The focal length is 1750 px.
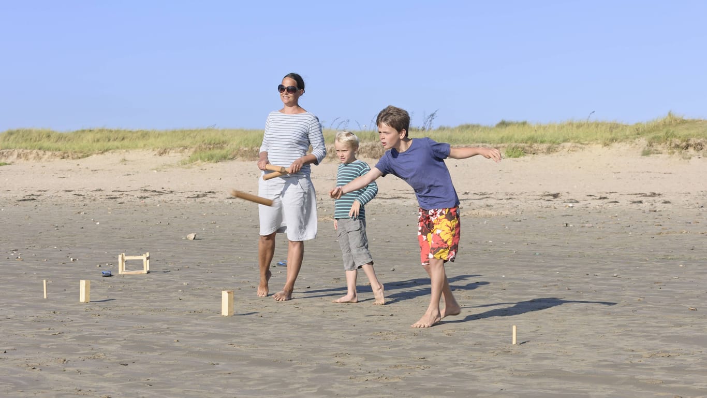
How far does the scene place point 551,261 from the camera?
19540mm

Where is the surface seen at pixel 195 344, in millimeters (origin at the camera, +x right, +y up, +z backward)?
(-983, -906, -10949)

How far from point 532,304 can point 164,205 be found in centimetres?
2056

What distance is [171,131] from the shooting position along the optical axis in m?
64.4

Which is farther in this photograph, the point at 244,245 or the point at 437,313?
the point at 244,245

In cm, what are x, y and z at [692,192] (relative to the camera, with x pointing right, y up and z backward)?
(669, 13, -3460)

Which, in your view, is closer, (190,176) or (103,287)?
(103,287)

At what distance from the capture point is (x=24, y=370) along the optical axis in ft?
31.3

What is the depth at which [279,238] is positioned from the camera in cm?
2498

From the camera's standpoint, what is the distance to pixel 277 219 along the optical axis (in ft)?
48.5

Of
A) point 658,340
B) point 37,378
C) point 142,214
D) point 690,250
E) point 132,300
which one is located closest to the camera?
point 37,378

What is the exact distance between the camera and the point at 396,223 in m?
28.2

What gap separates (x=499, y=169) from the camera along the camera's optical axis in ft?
139

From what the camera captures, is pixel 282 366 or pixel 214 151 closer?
pixel 282 366

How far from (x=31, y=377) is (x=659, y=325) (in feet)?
15.7

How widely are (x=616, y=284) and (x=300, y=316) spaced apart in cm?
428

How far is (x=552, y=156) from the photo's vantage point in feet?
147

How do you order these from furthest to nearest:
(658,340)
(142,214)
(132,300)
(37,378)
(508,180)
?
1. (508,180)
2. (142,214)
3. (132,300)
4. (658,340)
5. (37,378)

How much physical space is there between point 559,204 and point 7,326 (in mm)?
21651

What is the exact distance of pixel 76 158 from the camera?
54318mm

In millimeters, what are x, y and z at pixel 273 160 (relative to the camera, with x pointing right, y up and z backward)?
(-672, 318, -14648)

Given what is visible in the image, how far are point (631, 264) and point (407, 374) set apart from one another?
9.97 meters

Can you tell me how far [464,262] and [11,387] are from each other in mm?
11267
